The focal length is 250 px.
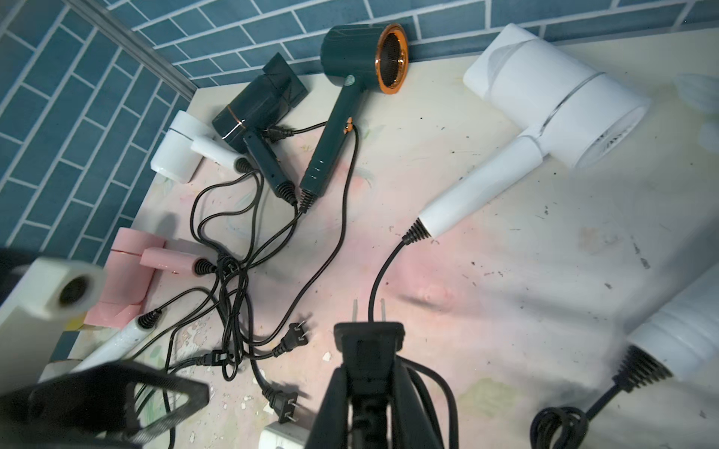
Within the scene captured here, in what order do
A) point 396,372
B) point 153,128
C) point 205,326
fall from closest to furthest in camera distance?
point 396,372
point 205,326
point 153,128

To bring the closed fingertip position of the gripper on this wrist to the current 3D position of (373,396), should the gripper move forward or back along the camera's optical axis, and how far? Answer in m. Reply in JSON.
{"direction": "back", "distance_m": 0.020}

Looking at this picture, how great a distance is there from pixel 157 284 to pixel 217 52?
438 mm

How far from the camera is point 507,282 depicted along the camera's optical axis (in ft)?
0.797

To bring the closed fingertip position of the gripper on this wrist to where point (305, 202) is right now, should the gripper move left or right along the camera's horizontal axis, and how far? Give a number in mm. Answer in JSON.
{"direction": "left", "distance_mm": 78}

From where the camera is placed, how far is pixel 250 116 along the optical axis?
40.6 cm

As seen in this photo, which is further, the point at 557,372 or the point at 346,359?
the point at 557,372

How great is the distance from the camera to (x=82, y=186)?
1.727ft

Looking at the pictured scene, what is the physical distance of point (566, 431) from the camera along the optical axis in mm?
182

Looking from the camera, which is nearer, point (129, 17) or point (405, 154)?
point (405, 154)

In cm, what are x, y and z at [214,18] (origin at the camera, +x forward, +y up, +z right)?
(43.6, 34.4, -25.4)

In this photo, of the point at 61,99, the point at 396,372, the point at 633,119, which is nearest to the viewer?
the point at 396,372

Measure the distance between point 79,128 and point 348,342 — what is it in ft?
2.426

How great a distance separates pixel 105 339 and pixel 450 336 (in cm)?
61.5

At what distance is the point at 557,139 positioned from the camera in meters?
0.223

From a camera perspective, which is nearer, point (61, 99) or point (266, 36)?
point (266, 36)

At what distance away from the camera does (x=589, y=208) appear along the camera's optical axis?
0.234 metres

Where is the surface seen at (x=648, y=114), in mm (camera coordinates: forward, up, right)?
(238, 103, 271)

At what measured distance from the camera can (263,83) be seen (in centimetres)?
40.1

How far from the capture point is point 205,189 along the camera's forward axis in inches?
18.89

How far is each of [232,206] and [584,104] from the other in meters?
0.477

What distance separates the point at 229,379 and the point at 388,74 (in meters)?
0.436

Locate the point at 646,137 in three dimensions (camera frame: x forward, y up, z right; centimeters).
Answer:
(23.3, 8.1, 26.4)

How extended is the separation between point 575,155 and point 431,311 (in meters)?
0.183

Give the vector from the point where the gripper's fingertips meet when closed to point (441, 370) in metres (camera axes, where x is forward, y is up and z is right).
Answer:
(0.148, -0.075, 0.077)

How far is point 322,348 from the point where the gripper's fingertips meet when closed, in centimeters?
22.3

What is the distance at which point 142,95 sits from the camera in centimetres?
58.2
